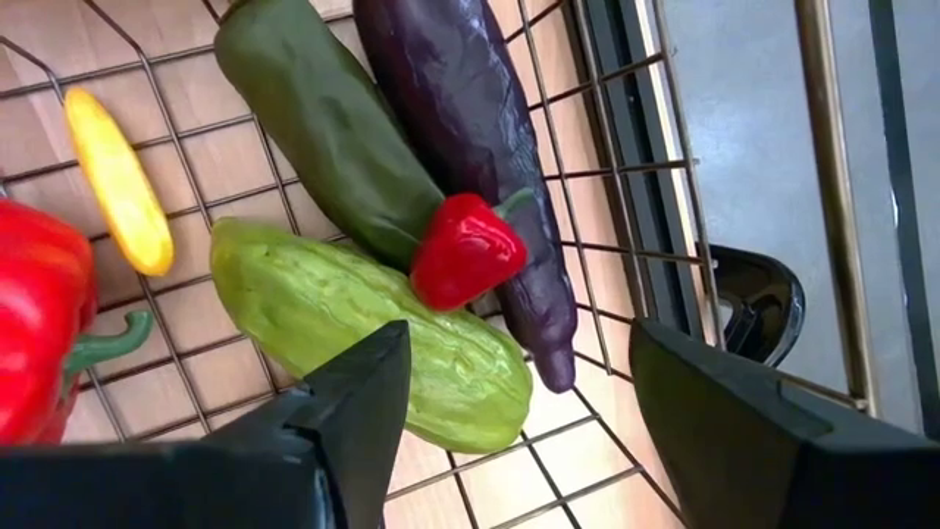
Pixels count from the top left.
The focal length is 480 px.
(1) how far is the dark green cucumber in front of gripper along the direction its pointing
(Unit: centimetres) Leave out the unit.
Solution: 5.9
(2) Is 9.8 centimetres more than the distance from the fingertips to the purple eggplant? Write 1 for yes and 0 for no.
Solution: 1
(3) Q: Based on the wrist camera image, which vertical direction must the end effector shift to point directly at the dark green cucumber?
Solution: up
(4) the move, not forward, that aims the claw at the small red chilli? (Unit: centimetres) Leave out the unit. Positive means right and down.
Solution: [-1.0, -1.2]
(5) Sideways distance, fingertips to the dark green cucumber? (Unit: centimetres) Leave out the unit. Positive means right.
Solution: -5.5
